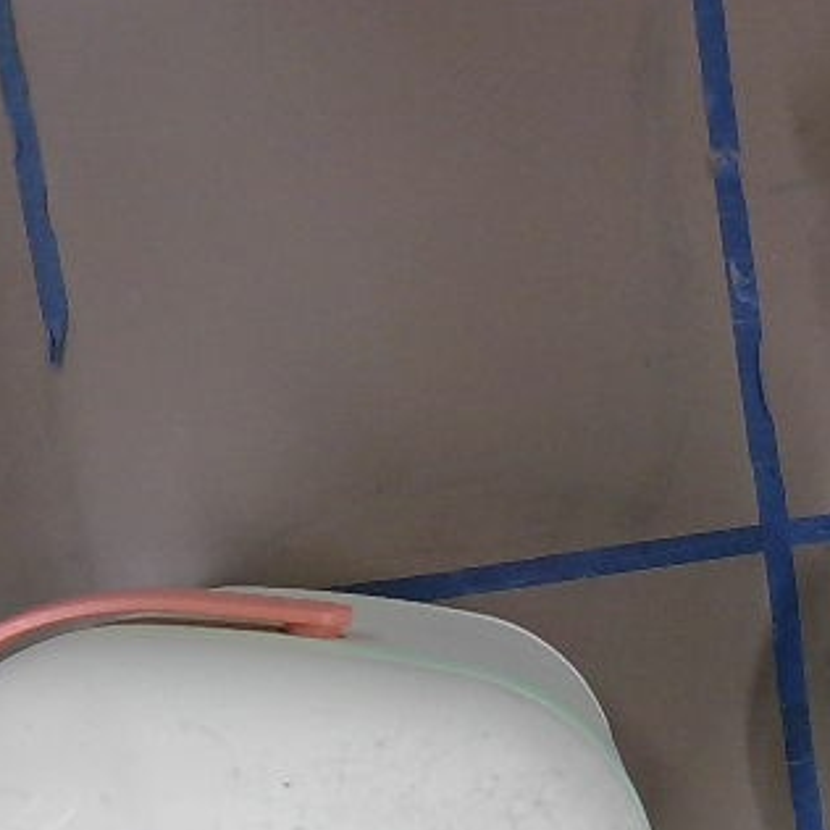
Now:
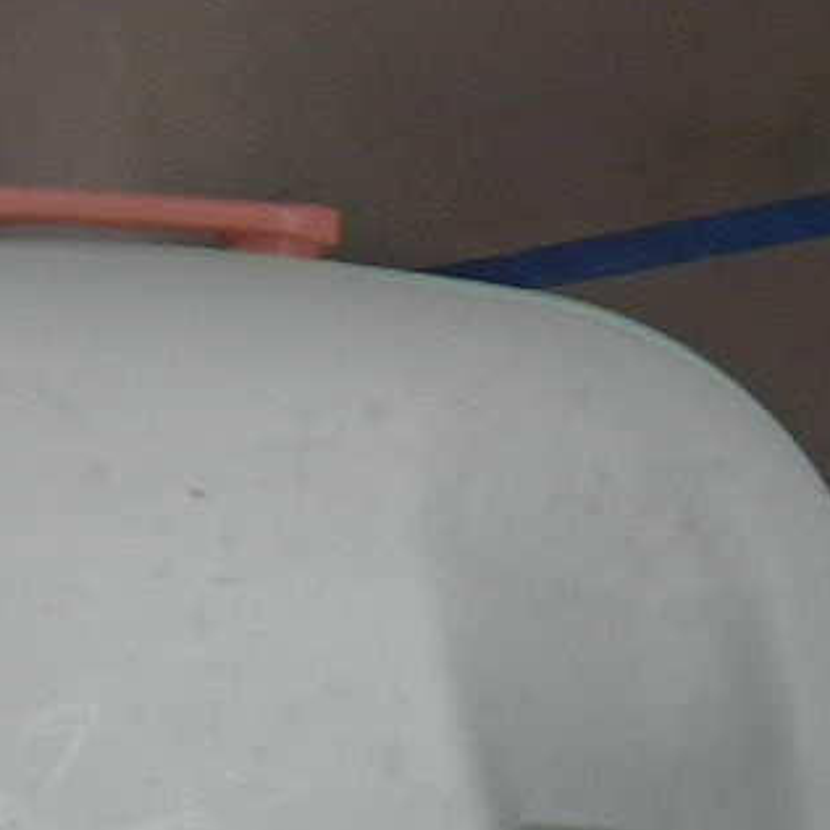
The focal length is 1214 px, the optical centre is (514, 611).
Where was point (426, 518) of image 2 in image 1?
[405, 799]
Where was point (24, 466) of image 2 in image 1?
[196, 769]
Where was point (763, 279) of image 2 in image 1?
[621, 594]
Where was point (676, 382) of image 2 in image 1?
[535, 726]
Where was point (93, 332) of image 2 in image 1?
[233, 698]
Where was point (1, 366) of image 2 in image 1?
[185, 716]
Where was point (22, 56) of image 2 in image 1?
[119, 434]
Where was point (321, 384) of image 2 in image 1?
[352, 729]
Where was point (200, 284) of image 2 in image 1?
[287, 670]
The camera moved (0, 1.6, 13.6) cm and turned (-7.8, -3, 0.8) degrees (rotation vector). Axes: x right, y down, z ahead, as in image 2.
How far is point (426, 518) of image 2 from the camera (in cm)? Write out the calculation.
In image 1: (405, 799)
Lens distortion: small
Corrected for the turn = (405, 799) rotated by (7.8, 3, -0.8) degrees = (471, 633)
Shift in y = 633 - 518 = 115 px
Pixels from centre = 633 - 611 = 22 px
Depth = (focal length * move down - pixels from centre * move ahead) / shift = (1214 * 1.6 - 22 * 13.6) / 115 = (1942.4 - 299.2) / 115 = 1643.2 / 115 = 14.3 cm
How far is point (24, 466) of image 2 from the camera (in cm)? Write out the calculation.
In image 1: (196, 769)
Lens distortion: small
Corrected for the turn = (196, 769) rotated by (7.8, 3, -0.8) degrees = (267, 606)
Shift in x = 267 - 24 = 243 px
Pixels from centre = 267 - 514 = -247 px
Depth = (focal length * move right - pixels from centre * move ahead) / shift = (1214 * 0 - (-247) * 13.6) / 243 = (0 - (-3359.2)) / 243 = 3359.2 / 243 = 13.8 cm
